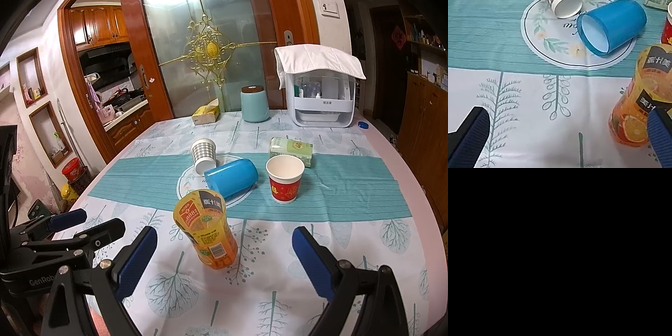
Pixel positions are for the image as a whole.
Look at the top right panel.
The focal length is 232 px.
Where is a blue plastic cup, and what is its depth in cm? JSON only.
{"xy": [612, 26], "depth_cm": 32.3}
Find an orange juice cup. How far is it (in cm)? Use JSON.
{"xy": [653, 99], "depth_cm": 17.7}
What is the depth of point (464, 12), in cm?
40.7
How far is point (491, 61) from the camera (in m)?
0.34
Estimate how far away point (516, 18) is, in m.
0.40
